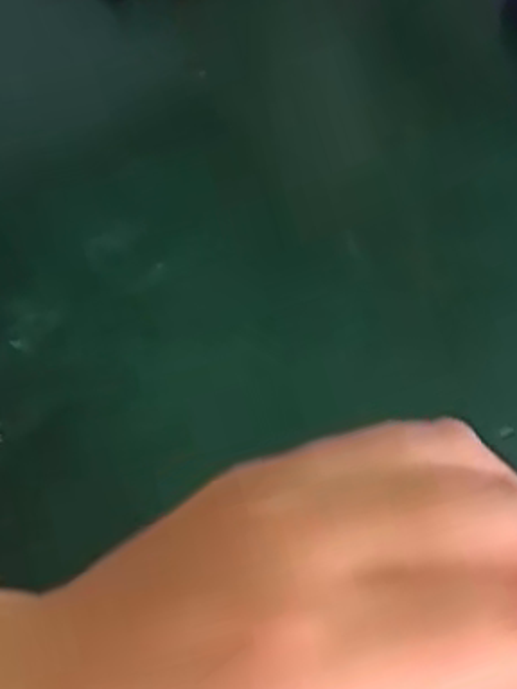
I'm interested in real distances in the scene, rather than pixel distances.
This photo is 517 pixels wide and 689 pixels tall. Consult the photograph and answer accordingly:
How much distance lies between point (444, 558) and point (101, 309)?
0.228m

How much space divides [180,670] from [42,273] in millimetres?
243

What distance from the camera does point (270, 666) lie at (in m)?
0.171

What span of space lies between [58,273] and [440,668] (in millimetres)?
259

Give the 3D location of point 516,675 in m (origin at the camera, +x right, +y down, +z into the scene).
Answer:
(0.041, 0.053, 0.175)

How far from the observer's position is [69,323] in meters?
0.384

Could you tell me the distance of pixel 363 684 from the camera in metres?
0.170

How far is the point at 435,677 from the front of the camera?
0.566ft

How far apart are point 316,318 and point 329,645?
0.220m

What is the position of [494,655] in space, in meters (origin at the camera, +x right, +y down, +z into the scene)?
(0.038, 0.049, 0.174)

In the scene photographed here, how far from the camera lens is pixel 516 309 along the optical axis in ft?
1.218

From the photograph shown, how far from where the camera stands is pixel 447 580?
0.603 feet

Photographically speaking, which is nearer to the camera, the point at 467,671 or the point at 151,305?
the point at 467,671

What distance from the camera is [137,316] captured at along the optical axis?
38.6 cm

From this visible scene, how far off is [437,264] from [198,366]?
92mm

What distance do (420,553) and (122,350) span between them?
202 millimetres

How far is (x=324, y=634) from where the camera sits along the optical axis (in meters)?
0.171

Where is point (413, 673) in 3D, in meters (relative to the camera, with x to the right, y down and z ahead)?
(0.024, 0.052, 0.172)

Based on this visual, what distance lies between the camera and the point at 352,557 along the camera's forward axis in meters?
0.184

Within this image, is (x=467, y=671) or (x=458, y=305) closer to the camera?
(x=467, y=671)
